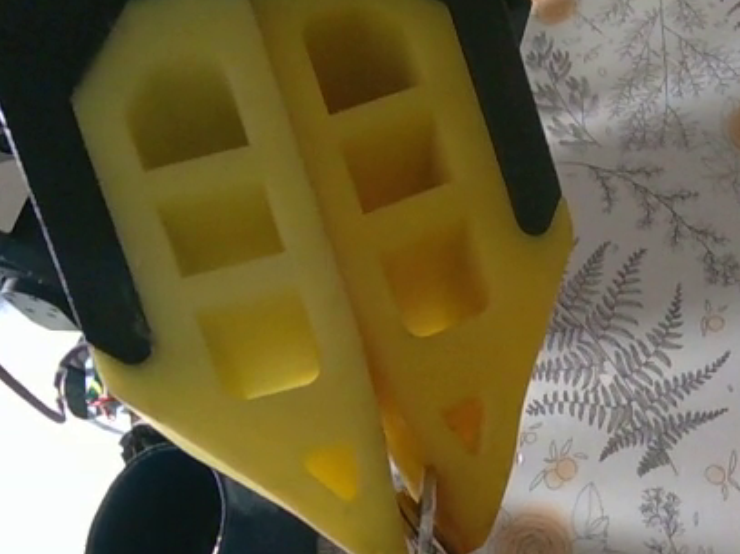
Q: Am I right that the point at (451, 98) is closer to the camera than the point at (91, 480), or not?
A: Yes.
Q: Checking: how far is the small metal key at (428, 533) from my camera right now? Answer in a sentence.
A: Looking through the camera, the small metal key at (428, 533) is about 7.4 centimetres away.
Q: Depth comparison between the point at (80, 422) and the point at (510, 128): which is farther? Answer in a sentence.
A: Between the point at (80, 422) and the point at (510, 128), the more distant from the lens is the point at (80, 422).
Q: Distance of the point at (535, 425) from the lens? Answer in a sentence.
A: The distance from the camera to the point at (535, 425) is 35.1 centimetres.
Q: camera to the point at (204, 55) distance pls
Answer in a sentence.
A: Relative to the camera, the point at (204, 55) sits at a depth of 7.5 centimetres.
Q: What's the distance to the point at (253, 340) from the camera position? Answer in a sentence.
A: Along the camera's viewing axis, the point at (253, 340) is 7.8 centimetres out.
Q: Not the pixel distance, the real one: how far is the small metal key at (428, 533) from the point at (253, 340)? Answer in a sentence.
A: distance from the small metal key at (428, 533) to the point at (253, 340) is roughly 2.8 centimetres
